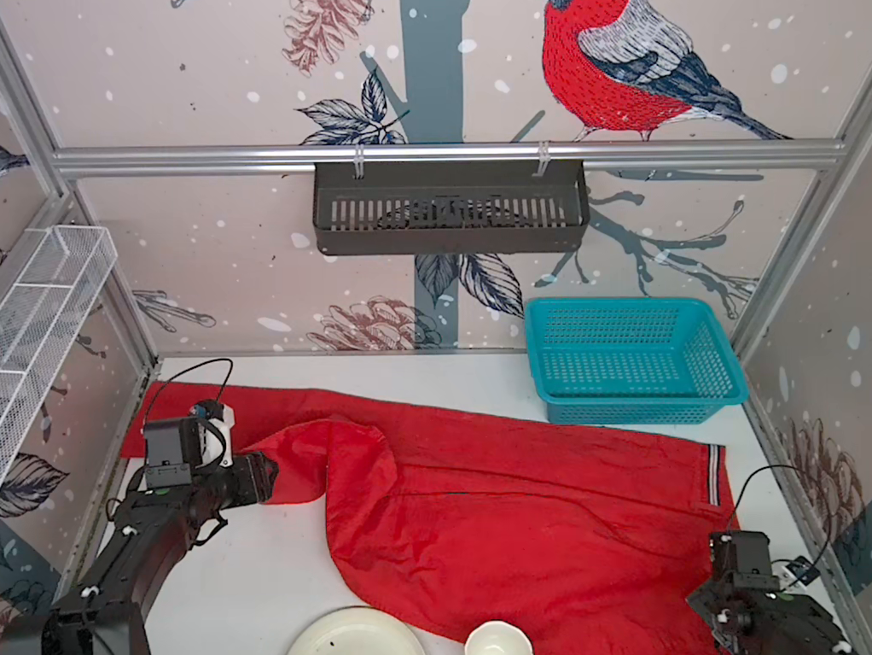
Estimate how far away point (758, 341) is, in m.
1.22
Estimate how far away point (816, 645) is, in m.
0.56
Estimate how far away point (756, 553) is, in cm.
70.0
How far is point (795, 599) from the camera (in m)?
0.64
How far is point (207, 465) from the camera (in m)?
0.79
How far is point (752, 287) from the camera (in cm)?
117.3
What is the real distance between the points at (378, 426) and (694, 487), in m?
0.53
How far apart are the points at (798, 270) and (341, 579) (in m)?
0.94
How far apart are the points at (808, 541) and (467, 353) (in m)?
0.68
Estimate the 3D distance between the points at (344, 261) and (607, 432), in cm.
57.1
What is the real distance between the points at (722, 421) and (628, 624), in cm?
44.5
